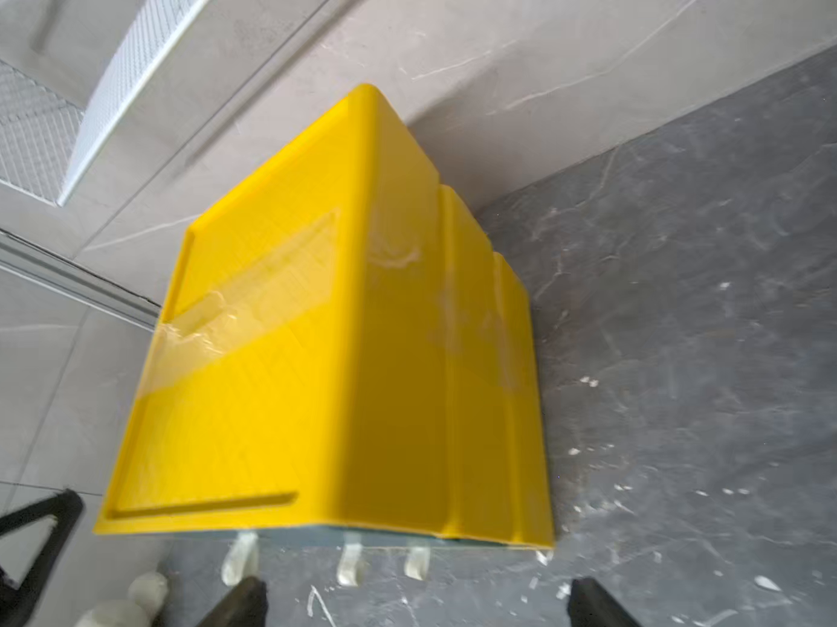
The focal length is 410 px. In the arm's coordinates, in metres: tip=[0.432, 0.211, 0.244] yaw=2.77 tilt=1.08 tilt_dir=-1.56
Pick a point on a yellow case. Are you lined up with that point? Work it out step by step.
Yellow case: at (303, 377)
Spot straight below the gripper: (629, 601)
Gap right in the image: about -0.060 m
Gap up in the image: about 0.070 m
Image right, in the arm's axes = (cos(yaw), sin(yaw)) = (cos(2.77), sin(2.77)) = (-0.932, 0.363)
Image up, in the arm's axes = (-sin(yaw), cos(yaw)) = (-0.363, -0.932)
Move = gap right * image right + gap up * image up = -0.060 * (-0.932, 0.363) + 0.070 * (-0.363, -0.932) = (0.031, -0.087) m
New position = tip + move = (0.432, 0.211) + (0.031, -0.087) = (0.463, 0.124) m
Distance to move = sqrt(0.031^2 + (-0.087)^2) = 0.092 m
Lined up (within 0.02 m)? 0.092 >= 0.02, so no
